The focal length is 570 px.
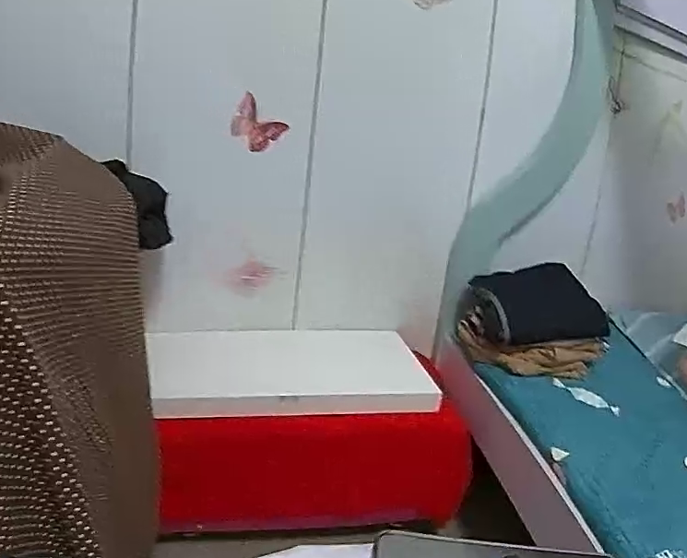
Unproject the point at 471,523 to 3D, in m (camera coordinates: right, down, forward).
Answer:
(0.343, 0.601, 1.325)

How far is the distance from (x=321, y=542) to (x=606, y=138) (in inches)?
50.09

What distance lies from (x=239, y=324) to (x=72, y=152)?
2.160 feet

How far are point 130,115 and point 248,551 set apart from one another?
99.8cm

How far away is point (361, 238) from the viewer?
135.6 centimetres

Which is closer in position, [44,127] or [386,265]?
[44,127]

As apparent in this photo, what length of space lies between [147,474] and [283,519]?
14.37 inches

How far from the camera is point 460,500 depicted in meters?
1.252

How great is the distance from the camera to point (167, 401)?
3.400ft

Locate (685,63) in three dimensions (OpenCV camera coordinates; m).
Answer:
(1.007, -0.681, 1.359)

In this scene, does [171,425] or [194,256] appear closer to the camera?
[171,425]

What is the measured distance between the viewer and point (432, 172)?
134.0 cm

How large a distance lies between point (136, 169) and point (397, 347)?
0.729 m

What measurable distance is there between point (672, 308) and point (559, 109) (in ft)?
2.511

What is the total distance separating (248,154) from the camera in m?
1.230

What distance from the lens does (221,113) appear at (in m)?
1.186

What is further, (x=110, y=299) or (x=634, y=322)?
(x=634, y=322)

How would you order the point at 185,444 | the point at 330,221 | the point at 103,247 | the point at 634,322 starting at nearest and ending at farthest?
the point at 103,247
the point at 185,444
the point at 330,221
the point at 634,322

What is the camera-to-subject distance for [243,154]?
122.7 cm

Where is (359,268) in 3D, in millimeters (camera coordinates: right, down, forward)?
(38, -25, 1382)

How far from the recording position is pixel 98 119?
1118 mm

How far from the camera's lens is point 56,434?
20.01 inches

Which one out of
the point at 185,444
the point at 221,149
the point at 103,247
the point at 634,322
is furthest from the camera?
the point at 634,322
